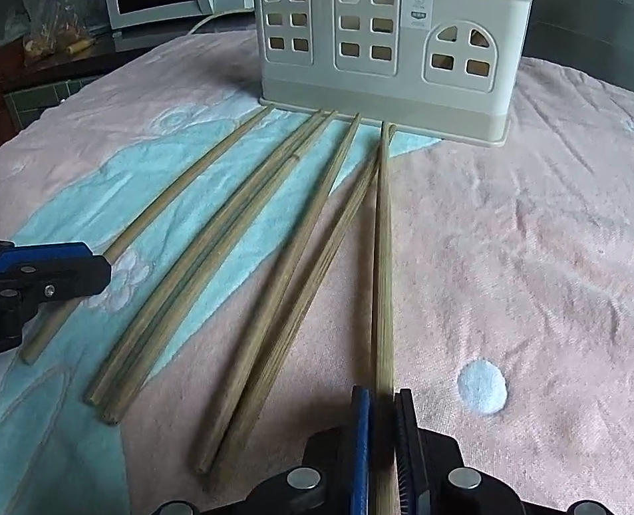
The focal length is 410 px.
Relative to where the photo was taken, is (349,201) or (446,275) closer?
(446,275)

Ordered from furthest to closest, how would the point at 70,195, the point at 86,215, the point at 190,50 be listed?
the point at 190,50 > the point at 70,195 > the point at 86,215

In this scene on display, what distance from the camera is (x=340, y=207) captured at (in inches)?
8.18

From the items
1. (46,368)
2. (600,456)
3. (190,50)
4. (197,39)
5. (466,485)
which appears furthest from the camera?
(197,39)

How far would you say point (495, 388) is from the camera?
0.130 metres

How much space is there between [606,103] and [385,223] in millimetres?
330

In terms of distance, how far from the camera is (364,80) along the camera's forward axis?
0.258 m

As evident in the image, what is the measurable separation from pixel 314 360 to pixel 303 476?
7.4 centimetres

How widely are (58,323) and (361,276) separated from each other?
0.487ft

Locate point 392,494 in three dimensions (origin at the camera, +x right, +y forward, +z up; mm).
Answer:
(20, 104, -69)

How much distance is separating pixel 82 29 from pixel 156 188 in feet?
3.489

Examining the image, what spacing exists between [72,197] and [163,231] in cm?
10.1

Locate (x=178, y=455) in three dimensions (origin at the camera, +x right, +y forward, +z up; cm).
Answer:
(-5.0, 12.3, -6.5)

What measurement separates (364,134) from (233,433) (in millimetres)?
204

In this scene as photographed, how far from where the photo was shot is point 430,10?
8.10 inches

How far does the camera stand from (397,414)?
0.100m

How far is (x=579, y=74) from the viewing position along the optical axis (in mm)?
382

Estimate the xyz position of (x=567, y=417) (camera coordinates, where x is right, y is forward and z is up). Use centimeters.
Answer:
(8.7, 11.7, -5.6)

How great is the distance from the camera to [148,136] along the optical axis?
0.295 metres

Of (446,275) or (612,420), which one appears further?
(446,275)

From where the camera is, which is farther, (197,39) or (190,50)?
(197,39)

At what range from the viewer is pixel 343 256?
0.598 ft

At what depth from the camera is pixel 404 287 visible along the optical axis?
166 millimetres
